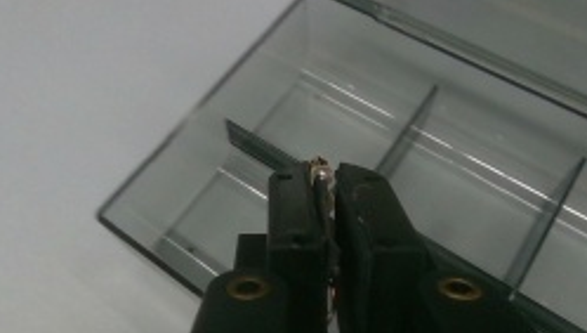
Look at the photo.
Pixel (533, 171) is how far from pixel (366, 140)?
[A] 139 millimeters
[B] 69 millimeters
[C] 34 millimeters
B

what depth is pixel (180, 15) at
[A] 263 millimeters
[B] 789 millimeters
[C] 455 millimeters
A

Which one is closer up, pixel (533, 171) or pixel (545, 36)?
[A] pixel (533, 171)
[B] pixel (545, 36)
A

Compute the depth of pixel (423, 204) in camera coordinates.
[A] 851 millimeters
[B] 1724 millimeters
[C] 420 millimeters
[D] 207 millimeters
D

